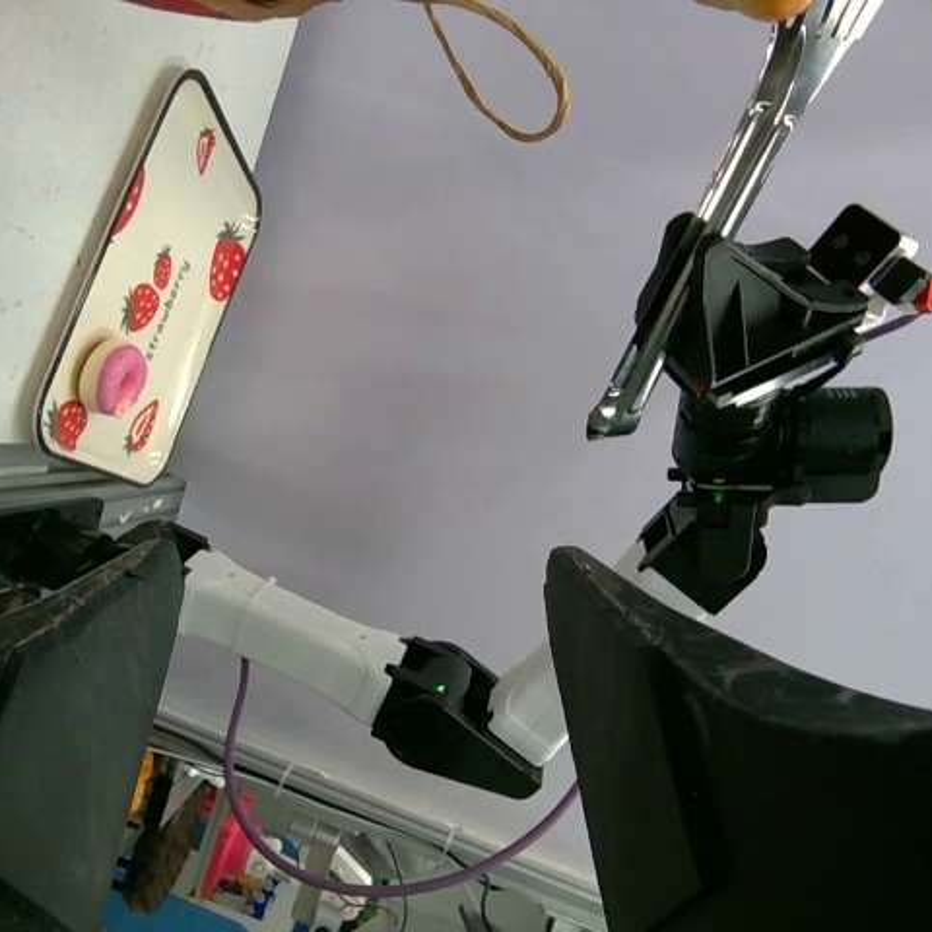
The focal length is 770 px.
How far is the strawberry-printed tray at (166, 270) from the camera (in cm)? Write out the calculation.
Actual size ≈ 35.8 cm
Opposite edges: (89, 465), (225, 118)
Apparent size = sqrt((225 - 89)^2 + (465 - 118)^2) = 373 px
Distance from the camera = focal length * actual size / apparent size = 770 * 35.8 / 373 = 73.9 cm
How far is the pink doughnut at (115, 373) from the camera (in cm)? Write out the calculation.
Actual size ≈ 6.3 cm
Opposite edges: (97, 410), (130, 344)
Apparent size = sqrt((130 - 97)^2 + (410 - 344)^2) = 74 px
Distance from the camera = focal length * actual size / apparent size = 770 * 6.3 / 74 = 65.6 cm
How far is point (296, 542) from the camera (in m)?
0.93
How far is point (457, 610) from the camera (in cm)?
90.8
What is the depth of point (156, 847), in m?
1.75
